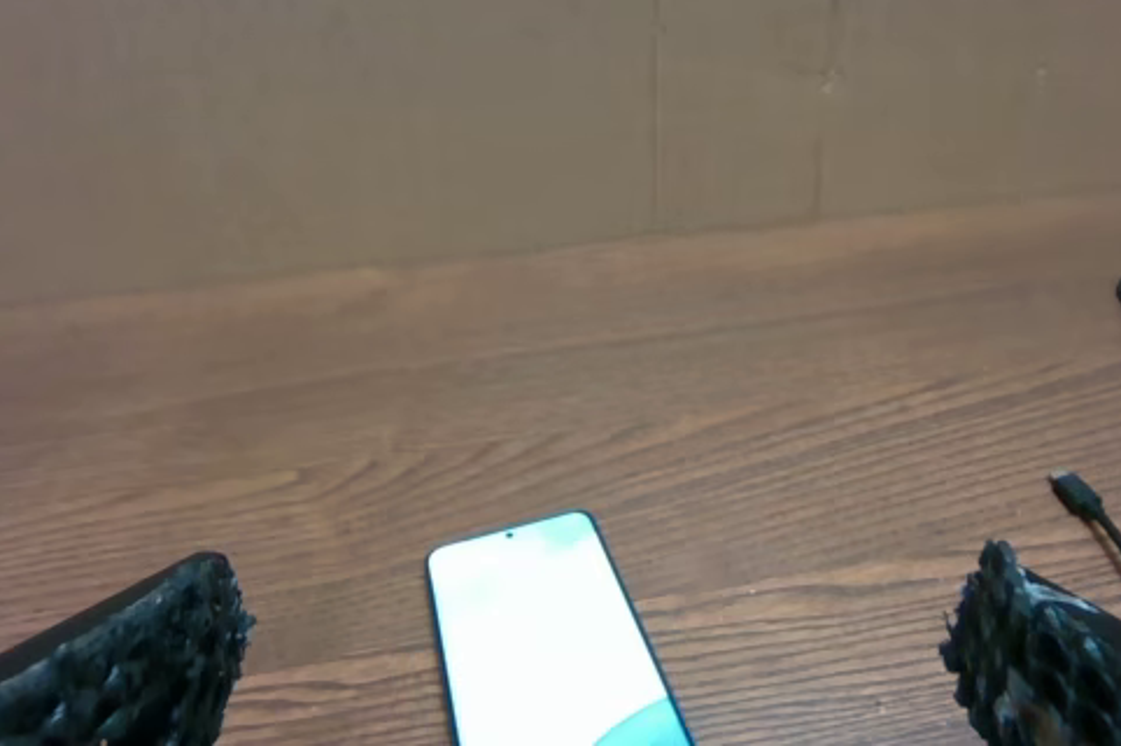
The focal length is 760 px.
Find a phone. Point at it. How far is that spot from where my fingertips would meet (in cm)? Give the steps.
Where the fingertips would meet: pixel (604, 595), depth ≈ 9.5 cm
Phone: pixel (555, 684), depth ≈ 27.1 cm
Ahead = object depth - fingertip depth = 27.1 - 9.5 = 17.6 cm
Right of the fingertips ≈ -1.9 cm
Down from the fingertips ≈ 9.4 cm
Distance = √(ahead² + right² + down²) = √(17.6² + (-1.9)² + 9.4²) = 20.0 cm
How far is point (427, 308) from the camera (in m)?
0.550
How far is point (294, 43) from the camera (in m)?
0.537
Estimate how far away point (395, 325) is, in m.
0.530
